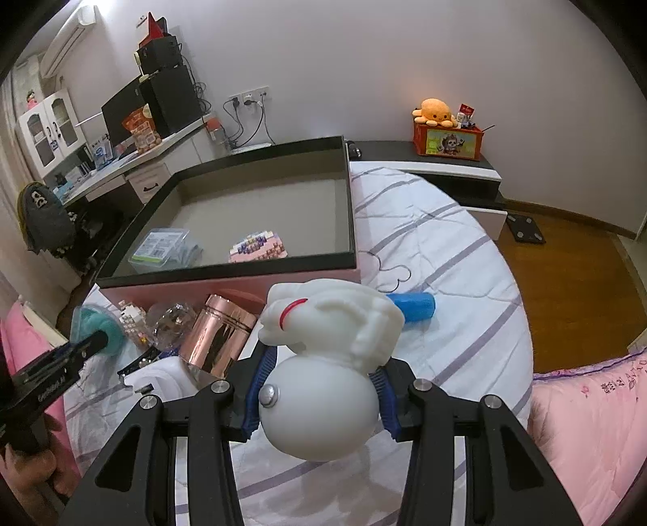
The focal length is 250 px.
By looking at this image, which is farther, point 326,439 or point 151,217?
point 151,217

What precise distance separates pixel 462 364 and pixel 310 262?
5.02 inches

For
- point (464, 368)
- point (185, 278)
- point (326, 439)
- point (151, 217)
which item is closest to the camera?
point (326, 439)

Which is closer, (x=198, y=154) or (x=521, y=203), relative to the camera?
(x=198, y=154)

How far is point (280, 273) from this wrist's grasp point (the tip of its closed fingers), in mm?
59

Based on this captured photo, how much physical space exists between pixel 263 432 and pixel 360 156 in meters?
1.144

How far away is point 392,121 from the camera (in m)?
1.091

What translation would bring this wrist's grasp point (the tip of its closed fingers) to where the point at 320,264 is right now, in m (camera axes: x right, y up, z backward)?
(0.000, 0.045, -0.032)

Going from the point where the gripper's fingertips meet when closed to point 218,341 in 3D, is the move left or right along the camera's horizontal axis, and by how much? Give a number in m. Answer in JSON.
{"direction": "left", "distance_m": 0.069}

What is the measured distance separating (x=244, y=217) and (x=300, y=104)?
3.814ft

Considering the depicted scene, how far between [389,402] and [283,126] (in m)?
1.462

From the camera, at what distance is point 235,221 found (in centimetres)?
30.0

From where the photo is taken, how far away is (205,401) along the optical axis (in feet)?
0.214

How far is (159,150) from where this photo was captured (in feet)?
2.726

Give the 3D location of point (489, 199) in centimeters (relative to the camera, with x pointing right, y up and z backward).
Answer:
(79.2, 36.3, -91.9)

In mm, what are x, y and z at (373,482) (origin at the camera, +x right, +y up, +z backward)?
(32, -121, -108)

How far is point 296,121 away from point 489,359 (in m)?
1.410

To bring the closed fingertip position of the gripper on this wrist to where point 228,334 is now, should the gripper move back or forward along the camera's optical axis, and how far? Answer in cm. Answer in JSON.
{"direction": "forward", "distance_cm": 3.0}

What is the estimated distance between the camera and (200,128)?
1076 millimetres

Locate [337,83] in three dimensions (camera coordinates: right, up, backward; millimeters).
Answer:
(94, 981, -981)

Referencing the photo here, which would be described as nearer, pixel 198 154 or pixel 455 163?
pixel 455 163

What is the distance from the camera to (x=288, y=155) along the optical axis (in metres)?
0.325

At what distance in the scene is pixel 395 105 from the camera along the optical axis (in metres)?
1.020

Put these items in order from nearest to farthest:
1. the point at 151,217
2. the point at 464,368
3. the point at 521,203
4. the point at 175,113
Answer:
1. the point at 464,368
2. the point at 151,217
3. the point at 175,113
4. the point at 521,203

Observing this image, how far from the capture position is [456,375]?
0.465ft

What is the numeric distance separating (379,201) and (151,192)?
121.9 cm

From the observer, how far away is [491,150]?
1.048 metres
